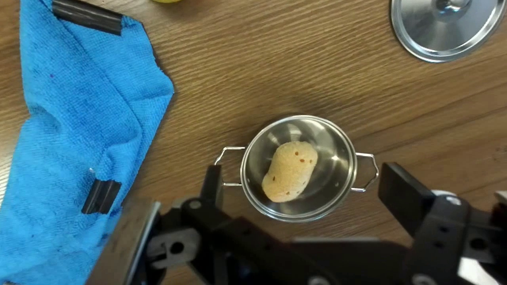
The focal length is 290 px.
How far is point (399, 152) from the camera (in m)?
0.290
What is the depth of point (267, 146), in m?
0.273
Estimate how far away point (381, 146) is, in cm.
28.7
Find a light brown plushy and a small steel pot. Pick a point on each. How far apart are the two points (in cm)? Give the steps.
Light brown plushy: at (290, 172), depth ≈ 25.8 cm
Small steel pot: at (336, 186), depth ≈ 27.2 cm
Difference in the image plane ≈ 4.8 cm
Depth difference = 27.2 − 25.8 = 1.4 cm
Total distance = √(difference in the image plane² + depth difference²) = √(4.8² + 1.4²) = 5.0 cm
